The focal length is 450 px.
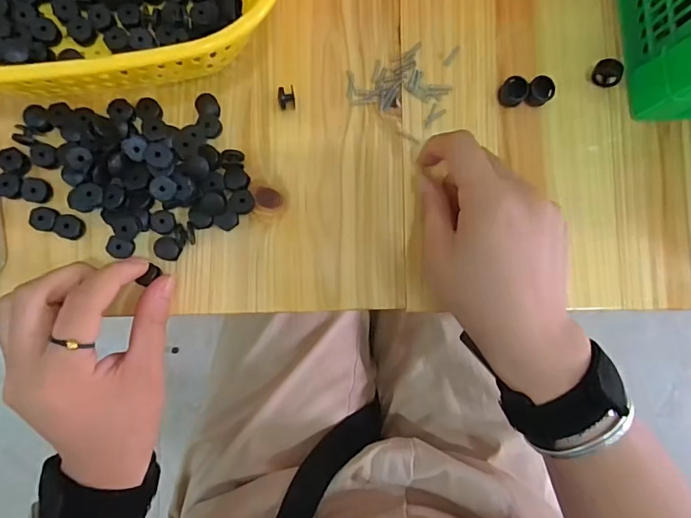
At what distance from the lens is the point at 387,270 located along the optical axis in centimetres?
27.5

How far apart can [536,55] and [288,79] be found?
0.541 ft

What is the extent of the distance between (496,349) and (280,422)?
0.216 metres

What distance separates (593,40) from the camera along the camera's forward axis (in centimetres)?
29.9

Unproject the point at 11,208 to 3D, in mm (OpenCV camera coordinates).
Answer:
(-190, -29, 253)

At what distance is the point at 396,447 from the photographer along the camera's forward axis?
0.353 m

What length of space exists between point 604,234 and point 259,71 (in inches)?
9.61

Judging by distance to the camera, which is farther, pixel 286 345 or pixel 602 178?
pixel 286 345

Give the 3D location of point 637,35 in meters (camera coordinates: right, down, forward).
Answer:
(0.199, -0.152, 0.303)

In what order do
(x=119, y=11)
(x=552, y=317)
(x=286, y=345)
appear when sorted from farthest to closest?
(x=286, y=345) → (x=119, y=11) → (x=552, y=317)

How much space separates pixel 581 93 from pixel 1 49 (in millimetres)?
346

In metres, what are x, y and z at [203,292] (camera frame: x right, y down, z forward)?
(-0.083, 0.019, 0.261)

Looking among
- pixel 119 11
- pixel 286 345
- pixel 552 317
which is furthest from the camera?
pixel 286 345

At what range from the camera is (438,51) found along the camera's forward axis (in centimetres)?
29.0

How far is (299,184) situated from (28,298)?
0.151 metres

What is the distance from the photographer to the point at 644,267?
29.2 centimetres

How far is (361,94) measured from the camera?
0.281 metres

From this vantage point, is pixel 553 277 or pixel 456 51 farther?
pixel 456 51

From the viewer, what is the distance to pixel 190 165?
0.248 metres

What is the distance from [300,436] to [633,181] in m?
0.315

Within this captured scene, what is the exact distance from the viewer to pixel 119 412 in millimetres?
233

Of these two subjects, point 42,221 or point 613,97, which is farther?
point 613,97

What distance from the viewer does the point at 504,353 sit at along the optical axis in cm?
22.9
